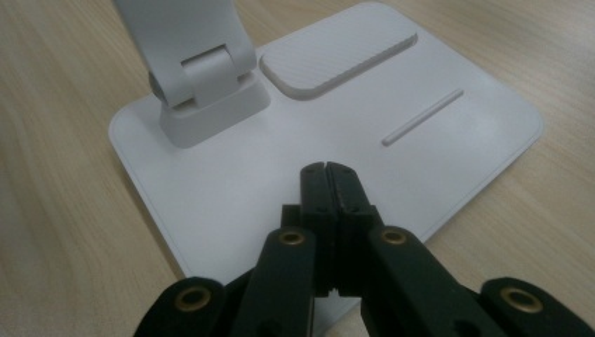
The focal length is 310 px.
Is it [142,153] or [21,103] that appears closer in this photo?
[142,153]

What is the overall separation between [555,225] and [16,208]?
0.232 m

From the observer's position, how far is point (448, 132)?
13.5cm

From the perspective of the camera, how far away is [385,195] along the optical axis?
0.390 feet

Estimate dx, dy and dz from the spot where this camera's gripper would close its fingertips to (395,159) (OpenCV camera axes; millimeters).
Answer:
(32, -10, 15)

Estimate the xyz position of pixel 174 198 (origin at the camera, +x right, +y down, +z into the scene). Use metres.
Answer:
(-0.046, 0.011, 0.114)

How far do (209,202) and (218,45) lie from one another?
5.7 centimetres

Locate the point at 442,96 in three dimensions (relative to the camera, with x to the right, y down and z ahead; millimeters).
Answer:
(70, -35, 146)

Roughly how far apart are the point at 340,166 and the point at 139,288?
0.087m

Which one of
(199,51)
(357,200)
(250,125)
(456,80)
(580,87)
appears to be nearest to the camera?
(357,200)

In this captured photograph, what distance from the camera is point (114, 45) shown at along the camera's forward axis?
19.3 cm

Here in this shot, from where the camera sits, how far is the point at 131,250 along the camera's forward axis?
0.121 metres

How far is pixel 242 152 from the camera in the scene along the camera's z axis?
125 mm

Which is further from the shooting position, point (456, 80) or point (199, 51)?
point (456, 80)

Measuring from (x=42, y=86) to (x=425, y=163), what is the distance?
8.19 inches

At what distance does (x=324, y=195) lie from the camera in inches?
3.24

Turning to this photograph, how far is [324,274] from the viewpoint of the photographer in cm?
7.7

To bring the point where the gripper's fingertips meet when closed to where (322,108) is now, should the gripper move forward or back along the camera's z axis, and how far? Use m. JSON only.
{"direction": "forward", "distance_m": 0.025}

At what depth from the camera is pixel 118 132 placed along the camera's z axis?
0.127m

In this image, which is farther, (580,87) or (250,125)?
(580,87)

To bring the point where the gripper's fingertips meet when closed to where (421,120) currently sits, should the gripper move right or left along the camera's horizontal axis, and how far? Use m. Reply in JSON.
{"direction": "right", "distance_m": 0.048}

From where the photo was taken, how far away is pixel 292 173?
12.1cm

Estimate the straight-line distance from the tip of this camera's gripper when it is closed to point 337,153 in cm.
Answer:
2.1

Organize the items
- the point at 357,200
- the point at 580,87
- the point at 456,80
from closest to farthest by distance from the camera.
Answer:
1. the point at 357,200
2. the point at 456,80
3. the point at 580,87

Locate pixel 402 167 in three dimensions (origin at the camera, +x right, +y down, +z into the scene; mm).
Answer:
(43, 0, 125)

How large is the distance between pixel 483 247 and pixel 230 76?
12.2 centimetres

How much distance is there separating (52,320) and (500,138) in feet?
0.629
